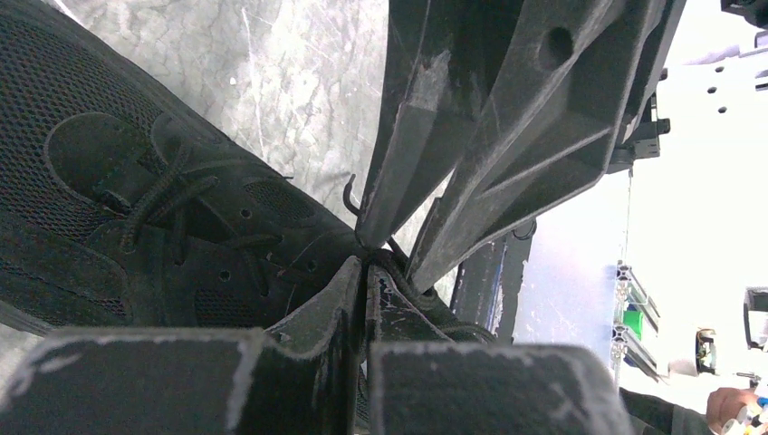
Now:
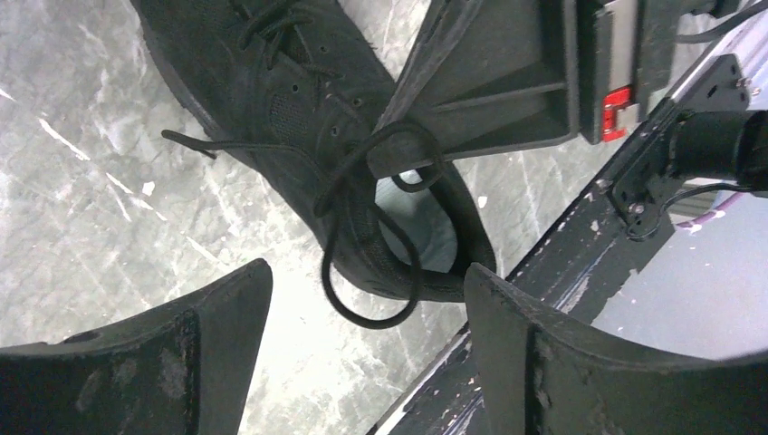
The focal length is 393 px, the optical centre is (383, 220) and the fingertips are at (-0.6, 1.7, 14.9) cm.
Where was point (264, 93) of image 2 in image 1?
[179, 296]
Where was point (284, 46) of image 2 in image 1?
[189, 226]
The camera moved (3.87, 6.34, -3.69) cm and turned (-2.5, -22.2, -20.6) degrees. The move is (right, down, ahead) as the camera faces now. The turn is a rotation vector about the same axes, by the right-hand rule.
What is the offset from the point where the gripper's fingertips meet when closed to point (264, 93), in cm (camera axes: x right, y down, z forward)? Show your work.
In image 1: (179, 296)
Lens distortion: small
Corrected for the turn = (179, 296) rotated by (2.5, 22.2, 20.6) degrees = (336, 229)
Parallax in y = 229 - 93 = 136 px
Pixels from centre = 229 - 220 = 9 px
Depth = (focal length * move down - pixels from centre * move ahead) / parallax = (393 * 6.34 - 9 * (-3.69)) / 136 = (2491.62 - (-33.21)) / 136 = 2524.83 / 136 = 18.6 cm
Right of the camera = (x - centre x) * depth / focal length = (264 - 383) * 18.6 / 393 = -5.6 cm
Down from the camera = (y - centre y) * depth / focal length = (93 - 220) * 18.6 / 393 = -6.0 cm
From the fingertips = (right, down, depth) - fingertips = (-5.6, -6.0, 18.6) - (-0.6, 1.7, 14.9) = (-5.0, -7.7, 3.7) cm
Between the fingers? no
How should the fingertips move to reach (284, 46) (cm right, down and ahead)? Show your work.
In image 1: (189, 226)
Lens distortion: small
Corrected for the turn = (189, 226) rotated by (2.5, 22.2, 20.6) degrees = (364, 173)
Parallax in y = 173 - 46 = 127 px
Pixels from centre = 173 - 220 = -47 px
Depth = (focal length * move down - pixels from centre * move ahead) / parallax = (393 * 6.34 - (-47) * (-3.69)) / 127 = (2491.62 - 173.43) / 127 = 2318.19 / 127 = 18.3 cm
Right of the camera = (x - centre x) * depth / focal length = (284 - 383) * 18.3 / 393 = -4.6 cm
Down from the camera = (y - centre y) * depth / focal length = (46 - 220) * 18.3 / 393 = -8.1 cm
From the fingertips = (right, down, depth) - fingertips = (-4.6, -8.1, 18.3) - (-0.6, 1.7, 14.9) = (-4.0, -9.8, 3.4) cm
Between the fingers? no
